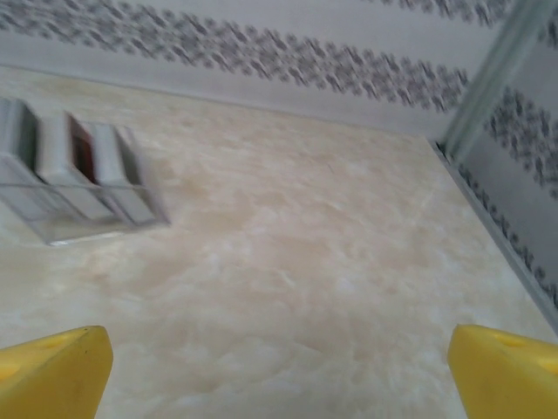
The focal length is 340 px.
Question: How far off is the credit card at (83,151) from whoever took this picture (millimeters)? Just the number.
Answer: 282

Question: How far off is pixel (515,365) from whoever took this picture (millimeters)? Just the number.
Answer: 69

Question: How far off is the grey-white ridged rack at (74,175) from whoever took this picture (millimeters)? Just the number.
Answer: 246

